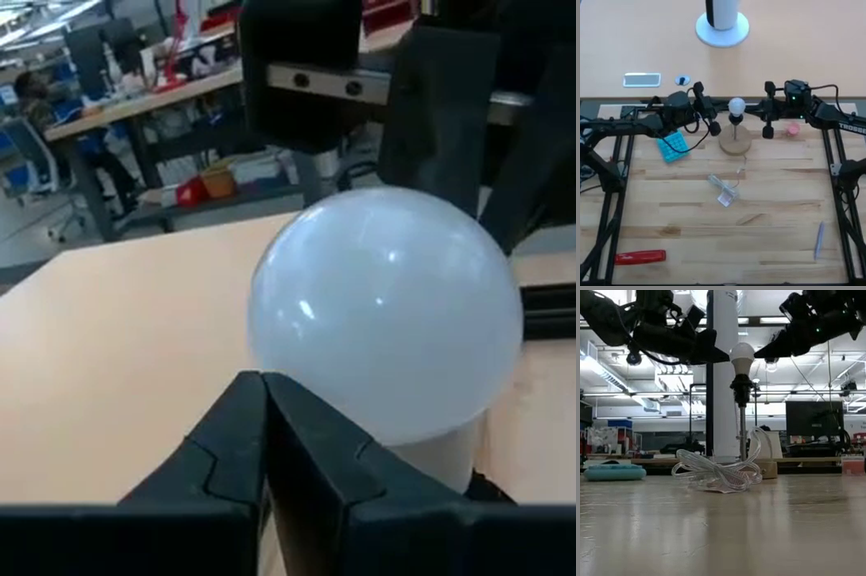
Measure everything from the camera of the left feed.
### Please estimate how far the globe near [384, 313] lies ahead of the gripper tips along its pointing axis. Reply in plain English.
Around 13 mm forward.

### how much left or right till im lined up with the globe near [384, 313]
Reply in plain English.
Something like 27 mm right.

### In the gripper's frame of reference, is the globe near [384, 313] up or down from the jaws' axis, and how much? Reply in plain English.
A correction of 13 mm up.

